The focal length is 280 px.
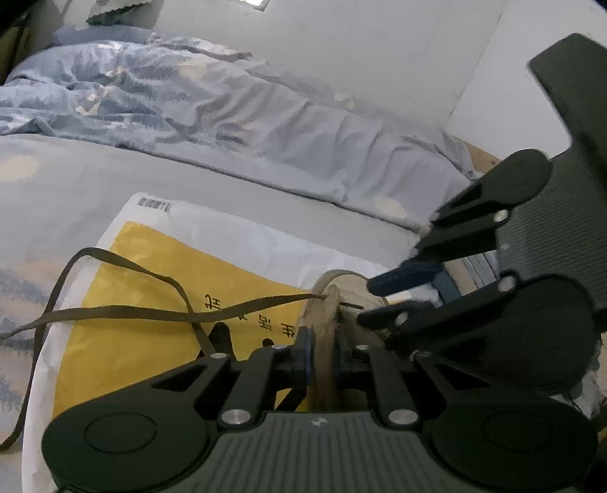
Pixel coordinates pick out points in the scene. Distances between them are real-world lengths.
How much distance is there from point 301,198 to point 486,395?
52.1 centimetres

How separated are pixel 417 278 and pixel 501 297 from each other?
0.213ft

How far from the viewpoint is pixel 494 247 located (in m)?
0.131

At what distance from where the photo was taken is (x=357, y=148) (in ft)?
2.616

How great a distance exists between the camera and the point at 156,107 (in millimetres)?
503

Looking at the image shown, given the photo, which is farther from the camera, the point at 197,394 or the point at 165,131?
the point at 165,131

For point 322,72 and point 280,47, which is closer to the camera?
point 280,47

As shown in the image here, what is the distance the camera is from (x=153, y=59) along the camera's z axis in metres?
0.530

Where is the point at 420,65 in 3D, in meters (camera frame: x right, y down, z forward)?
(0.533, -1.043, 1.137)

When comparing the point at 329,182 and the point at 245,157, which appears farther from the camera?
the point at 329,182

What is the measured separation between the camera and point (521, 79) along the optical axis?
3.032 feet

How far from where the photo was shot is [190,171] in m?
0.412

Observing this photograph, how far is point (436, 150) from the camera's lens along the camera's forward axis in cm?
104.6

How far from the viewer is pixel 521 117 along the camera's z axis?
0.956 meters

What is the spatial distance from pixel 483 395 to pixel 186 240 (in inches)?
9.77

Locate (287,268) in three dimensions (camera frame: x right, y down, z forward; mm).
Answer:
(-32, 3, 299)

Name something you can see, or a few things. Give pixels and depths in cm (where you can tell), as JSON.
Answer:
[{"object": "yellow-and-white mailer bag", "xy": [152, 341], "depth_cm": 15.3}, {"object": "brown lace", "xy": [125, 313]}, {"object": "bed", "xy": [57, 190]}, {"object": "rumpled blue duvet", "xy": [190, 114], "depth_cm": 53.8}]

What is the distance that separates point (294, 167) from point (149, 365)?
62.5 centimetres
